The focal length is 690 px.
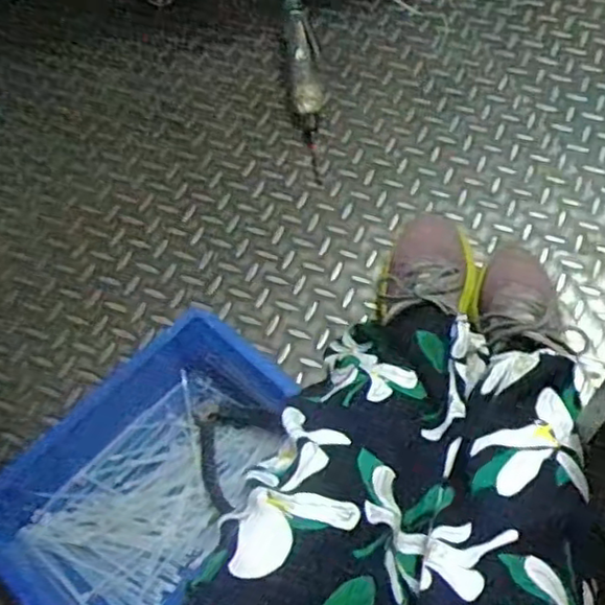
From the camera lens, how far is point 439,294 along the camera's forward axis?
2.239ft

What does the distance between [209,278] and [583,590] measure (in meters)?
0.564

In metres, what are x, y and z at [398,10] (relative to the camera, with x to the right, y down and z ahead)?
(0.146, -0.443, 1.040)

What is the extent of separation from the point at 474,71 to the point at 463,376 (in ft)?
1.854

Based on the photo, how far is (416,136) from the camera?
924 millimetres

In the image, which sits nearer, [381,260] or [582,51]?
[381,260]

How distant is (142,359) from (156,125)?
1.498 ft

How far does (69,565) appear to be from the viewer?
69.6 centimetres

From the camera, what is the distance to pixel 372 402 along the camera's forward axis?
539 mm

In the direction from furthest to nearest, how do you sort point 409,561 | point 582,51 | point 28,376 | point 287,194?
point 582,51, point 287,194, point 28,376, point 409,561

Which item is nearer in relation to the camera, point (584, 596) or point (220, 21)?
point (584, 596)

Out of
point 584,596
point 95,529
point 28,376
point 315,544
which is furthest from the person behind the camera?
point 28,376

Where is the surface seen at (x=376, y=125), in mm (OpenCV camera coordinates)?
(101, -241, 936)

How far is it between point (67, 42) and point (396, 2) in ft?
1.599

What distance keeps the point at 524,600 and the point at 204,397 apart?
457 mm

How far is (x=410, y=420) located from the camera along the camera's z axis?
0.573 meters

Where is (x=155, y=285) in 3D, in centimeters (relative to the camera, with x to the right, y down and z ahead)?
(-17.8, -2.0, 83.9)

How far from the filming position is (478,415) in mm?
559

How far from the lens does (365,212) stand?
87.1 cm

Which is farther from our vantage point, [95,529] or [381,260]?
[381,260]

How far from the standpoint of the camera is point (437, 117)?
942mm

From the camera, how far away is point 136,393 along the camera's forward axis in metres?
0.734

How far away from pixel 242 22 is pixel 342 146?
283 millimetres
